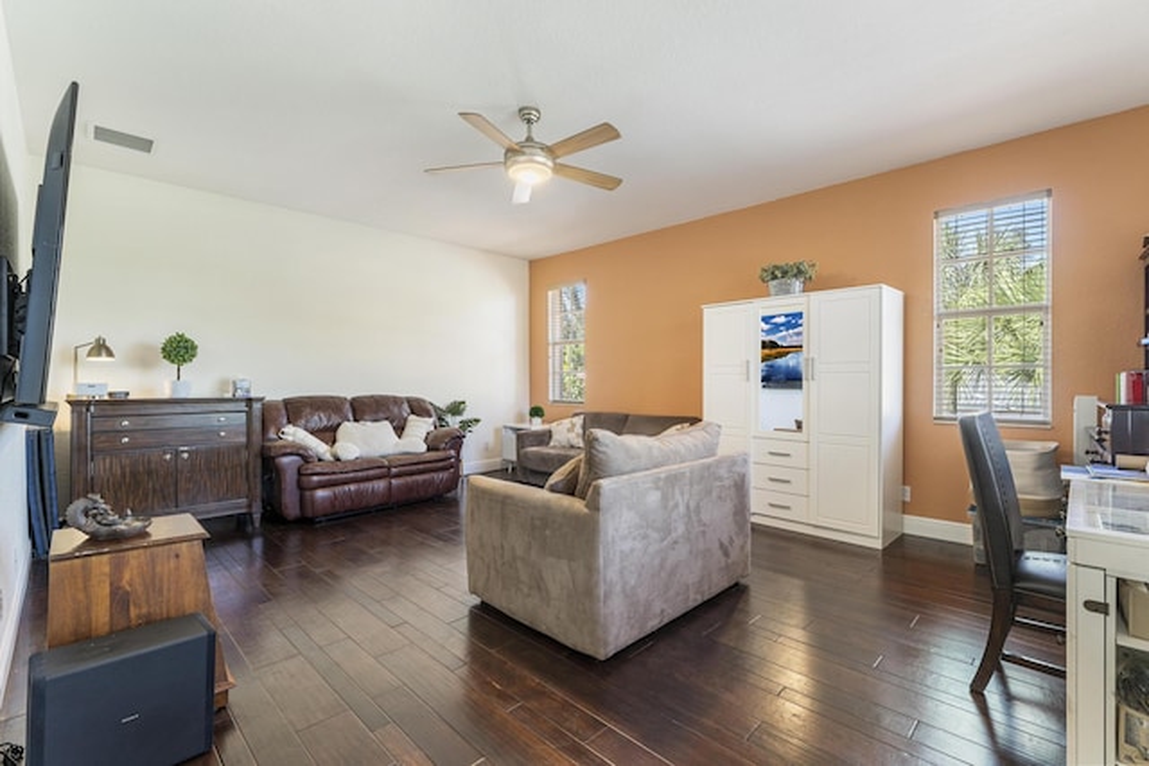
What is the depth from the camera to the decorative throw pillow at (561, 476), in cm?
249.2
